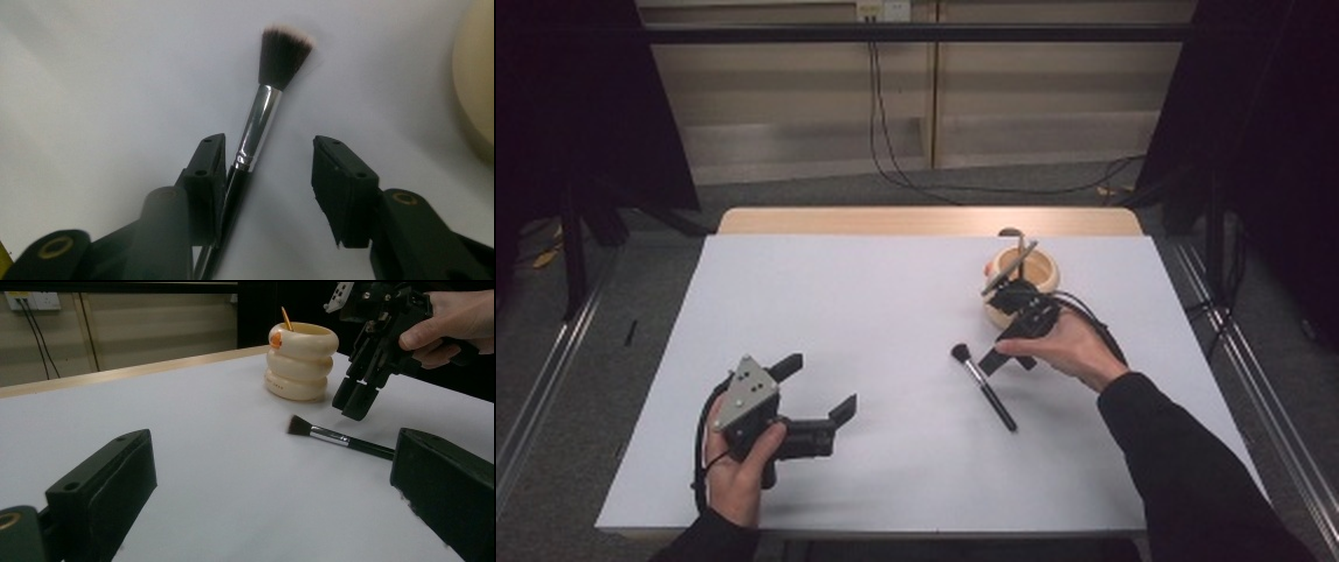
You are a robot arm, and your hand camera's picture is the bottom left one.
Question: the cup at (302, 360), width
(in cm) Leave out the unit.
Answer: 9.5

Question: Identify whichever of the cup at (302, 360) and the brush at (343, 439) lies farther from the camera.
Answer: cup

Question: So how far is the cup at (302, 360) from the brush at (343, 439) in cm? Leave out the unit.
Answer: 12.5

